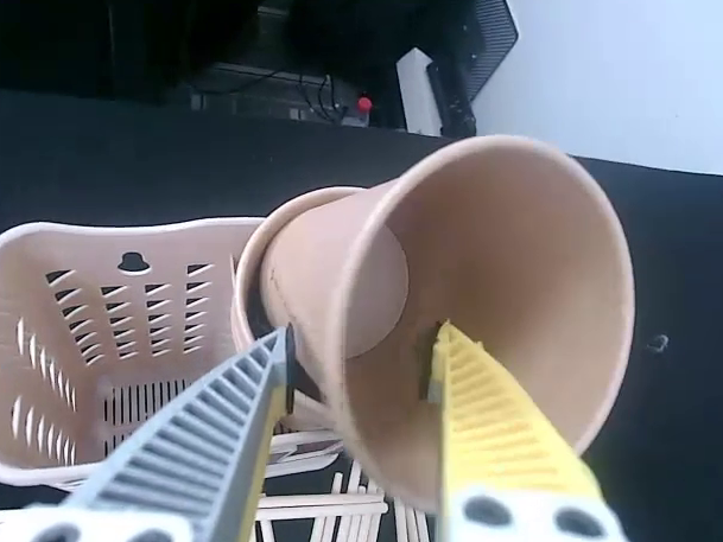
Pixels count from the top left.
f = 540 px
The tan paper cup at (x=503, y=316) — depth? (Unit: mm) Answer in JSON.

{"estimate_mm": 157}

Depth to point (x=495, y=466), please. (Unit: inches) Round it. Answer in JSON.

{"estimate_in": 3}

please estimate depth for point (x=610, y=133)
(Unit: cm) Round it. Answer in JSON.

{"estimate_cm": 81}

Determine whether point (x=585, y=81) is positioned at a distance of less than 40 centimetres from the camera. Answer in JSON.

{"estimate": false}

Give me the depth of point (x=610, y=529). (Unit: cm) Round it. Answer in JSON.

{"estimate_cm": 7}

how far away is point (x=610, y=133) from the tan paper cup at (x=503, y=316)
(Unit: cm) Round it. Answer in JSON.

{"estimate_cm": 76}

